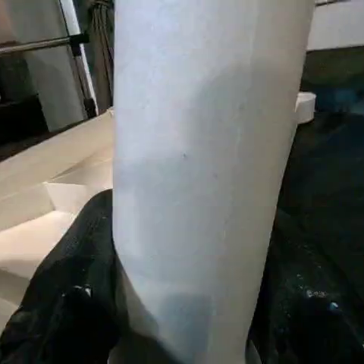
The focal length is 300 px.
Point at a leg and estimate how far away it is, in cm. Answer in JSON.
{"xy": [202, 151], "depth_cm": 5.9}
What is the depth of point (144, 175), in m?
0.065
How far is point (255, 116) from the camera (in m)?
0.058
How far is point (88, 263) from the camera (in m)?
0.069
